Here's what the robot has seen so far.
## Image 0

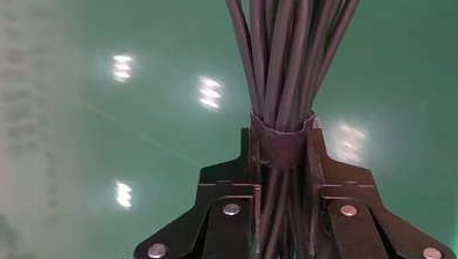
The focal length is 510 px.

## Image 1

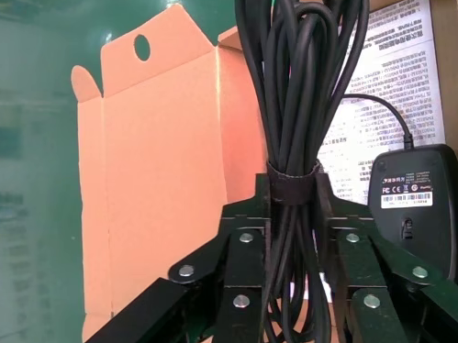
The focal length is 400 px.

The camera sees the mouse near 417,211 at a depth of 8.7 inches.
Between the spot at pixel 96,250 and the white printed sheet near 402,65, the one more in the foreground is the white printed sheet near 402,65.
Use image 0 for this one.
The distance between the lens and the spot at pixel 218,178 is 5.6 inches.
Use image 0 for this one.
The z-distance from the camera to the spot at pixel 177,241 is 4.5 inches.
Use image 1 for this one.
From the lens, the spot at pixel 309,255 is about 6.1 inches away.
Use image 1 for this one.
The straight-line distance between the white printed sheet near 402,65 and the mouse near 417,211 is 3.6 inches.
